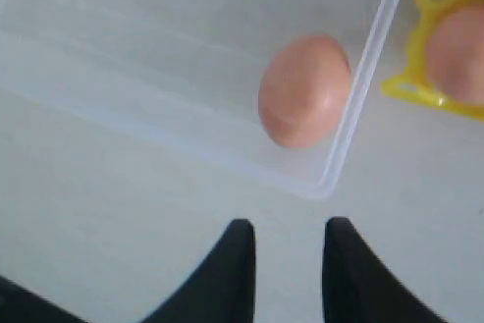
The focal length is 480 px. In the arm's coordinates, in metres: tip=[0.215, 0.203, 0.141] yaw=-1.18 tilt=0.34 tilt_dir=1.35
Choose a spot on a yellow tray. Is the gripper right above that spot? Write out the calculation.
Yellow tray: pixel (408, 89)
Going straight down, the gripper lands at: (358, 144)
Gap right in the picture ~ 0.024 m
Gap up in the picture ~ 0.033 m
Picture right, in the arm's axes = (cos(yaw), sin(yaw)) = (cos(-1.18), sin(-1.18)) = (0.381, -0.925)
Picture up, in the arm's axes = (-sin(yaw), cos(yaw)) = (0.925, 0.381)
Move = gap right * picture right + gap up * picture up = 0.024 * (0.381, -0.925) + 0.033 * (0.925, 0.381) = (0.040, -0.010) m
Target = tip + move = (0.215, 0.203) + (0.040, -0.010) = (0.255, 0.193) m
Distance to move = sqrt(0.040**2 + (-0.010)**2) = 0.041 m
Lined up (within 0.02 m)? 0.041 >= 0.02, so no
